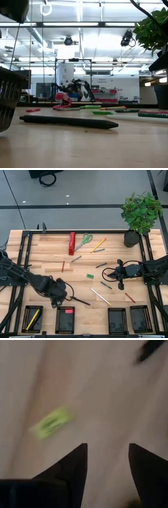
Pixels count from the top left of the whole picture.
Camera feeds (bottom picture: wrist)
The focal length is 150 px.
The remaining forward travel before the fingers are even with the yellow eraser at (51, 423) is 8.9 centimeters.
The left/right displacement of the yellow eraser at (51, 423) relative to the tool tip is 6.9 centimeters left.
